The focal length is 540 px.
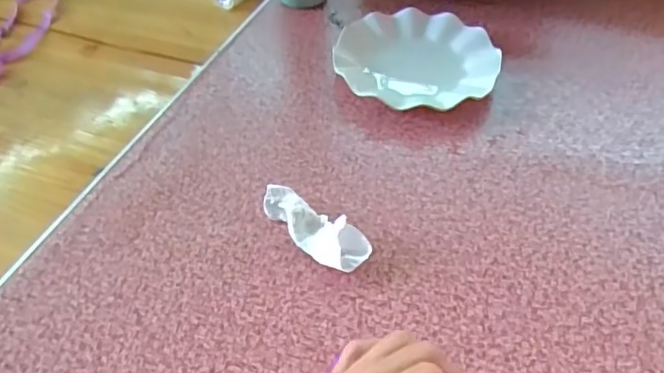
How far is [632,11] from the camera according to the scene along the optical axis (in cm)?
69.9

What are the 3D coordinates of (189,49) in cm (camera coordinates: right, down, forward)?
(-18.5, -17.7, 69.6)

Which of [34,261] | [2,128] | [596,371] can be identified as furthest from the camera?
[2,128]

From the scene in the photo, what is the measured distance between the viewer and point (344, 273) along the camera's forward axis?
1.435ft

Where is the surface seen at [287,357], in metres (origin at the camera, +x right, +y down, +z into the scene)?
(-0.033, 0.125, 0.394)

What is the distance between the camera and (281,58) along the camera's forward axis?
0.637 meters

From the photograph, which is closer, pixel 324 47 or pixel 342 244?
pixel 342 244

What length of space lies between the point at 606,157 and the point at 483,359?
0.257m

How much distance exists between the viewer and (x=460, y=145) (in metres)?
0.540

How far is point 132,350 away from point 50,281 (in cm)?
9.9

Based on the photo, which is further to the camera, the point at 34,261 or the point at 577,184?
the point at 577,184

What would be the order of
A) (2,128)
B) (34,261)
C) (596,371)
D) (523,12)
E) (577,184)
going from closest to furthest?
(596,371), (34,261), (577,184), (2,128), (523,12)

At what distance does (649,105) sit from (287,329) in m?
0.453

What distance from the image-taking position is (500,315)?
0.415 metres

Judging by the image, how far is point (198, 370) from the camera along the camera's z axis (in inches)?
15.28

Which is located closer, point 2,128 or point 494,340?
point 494,340

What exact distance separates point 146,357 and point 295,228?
152mm

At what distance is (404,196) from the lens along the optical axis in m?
0.496

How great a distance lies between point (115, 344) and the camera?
40.1 centimetres

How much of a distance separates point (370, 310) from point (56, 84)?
0.462 metres

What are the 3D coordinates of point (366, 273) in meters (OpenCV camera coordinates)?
(0.028, 0.071, 0.440)

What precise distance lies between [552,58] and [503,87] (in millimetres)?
83

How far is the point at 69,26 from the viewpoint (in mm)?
714
